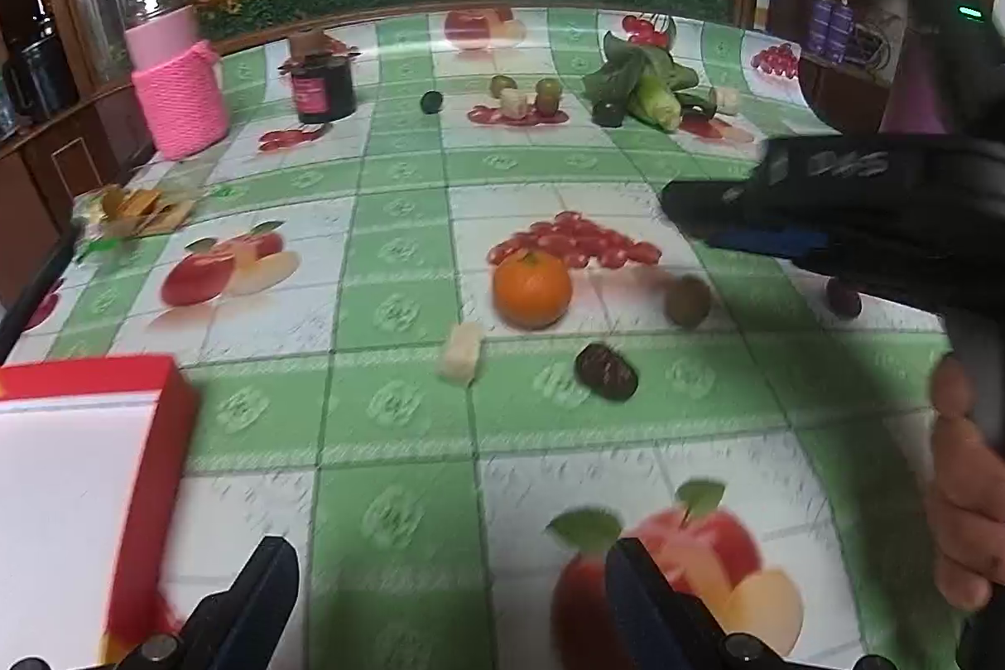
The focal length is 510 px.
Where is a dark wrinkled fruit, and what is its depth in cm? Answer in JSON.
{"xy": [602, 369], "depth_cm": 19.4}
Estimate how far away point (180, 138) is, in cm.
37.8
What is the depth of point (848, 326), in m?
0.22
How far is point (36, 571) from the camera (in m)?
0.15
